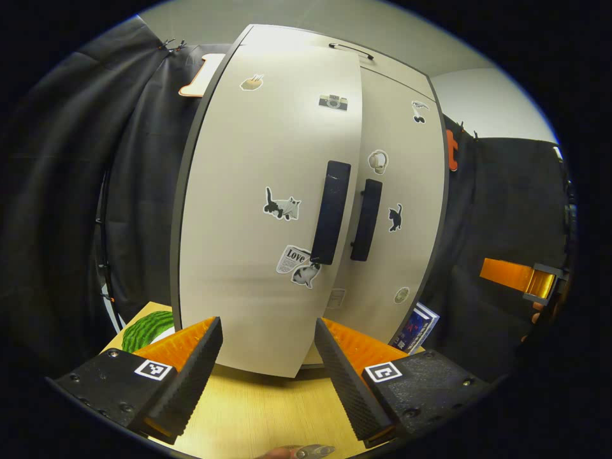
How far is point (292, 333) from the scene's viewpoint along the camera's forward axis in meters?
0.264

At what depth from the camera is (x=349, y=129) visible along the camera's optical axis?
0.232 m

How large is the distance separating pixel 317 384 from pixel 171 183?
0.840 m

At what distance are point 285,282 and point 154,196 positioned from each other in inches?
23.82

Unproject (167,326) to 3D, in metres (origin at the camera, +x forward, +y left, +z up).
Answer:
(0.382, 0.345, -0.289)

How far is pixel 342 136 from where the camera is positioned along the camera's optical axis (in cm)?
23.3

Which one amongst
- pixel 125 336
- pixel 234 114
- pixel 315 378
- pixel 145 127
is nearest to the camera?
pixel 234 114

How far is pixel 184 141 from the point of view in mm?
547

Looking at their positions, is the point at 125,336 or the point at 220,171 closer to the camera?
the point at 220,171

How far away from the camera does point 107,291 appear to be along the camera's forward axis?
0.456 m

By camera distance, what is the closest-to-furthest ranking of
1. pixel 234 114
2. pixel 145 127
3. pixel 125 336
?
pixel 234 114
pixel 125 336
pixel 145 127

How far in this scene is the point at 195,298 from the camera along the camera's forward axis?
0.245 meters

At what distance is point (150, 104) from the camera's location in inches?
17.73

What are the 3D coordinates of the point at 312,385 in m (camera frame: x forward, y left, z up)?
(0.389, -0.040, -0.464)

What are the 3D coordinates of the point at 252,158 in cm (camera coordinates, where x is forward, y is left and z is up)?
(22.9, 6.3, 9.9)

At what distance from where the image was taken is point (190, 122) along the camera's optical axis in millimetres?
534

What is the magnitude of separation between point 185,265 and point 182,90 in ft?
2.420

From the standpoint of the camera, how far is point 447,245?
69.5 centimetres

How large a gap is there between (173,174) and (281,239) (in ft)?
1.874

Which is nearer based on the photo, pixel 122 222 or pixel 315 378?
pixel 315 378

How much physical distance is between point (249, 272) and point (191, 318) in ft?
0.452

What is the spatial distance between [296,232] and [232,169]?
11.8cm

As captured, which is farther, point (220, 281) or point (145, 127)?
point (145, 127)
